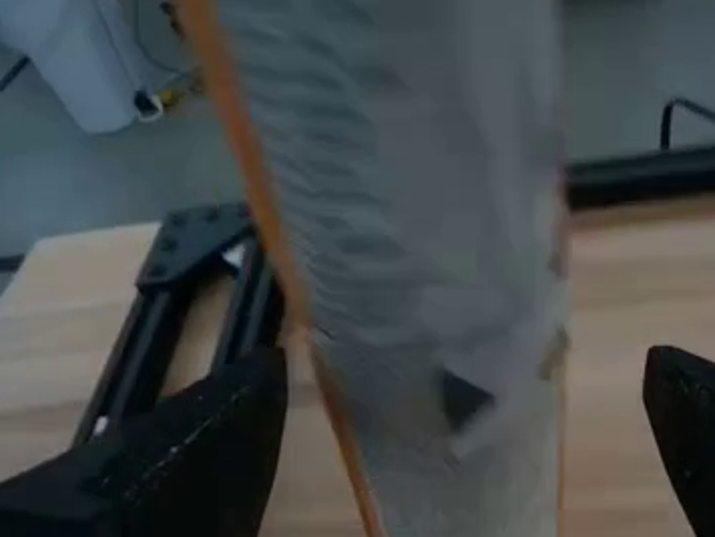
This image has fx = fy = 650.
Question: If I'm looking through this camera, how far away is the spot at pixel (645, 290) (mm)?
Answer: 288 mm

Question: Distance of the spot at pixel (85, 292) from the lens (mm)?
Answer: 392 mm

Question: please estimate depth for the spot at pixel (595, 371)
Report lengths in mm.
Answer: 266 mm

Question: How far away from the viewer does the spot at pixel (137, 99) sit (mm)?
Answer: 2528 mm

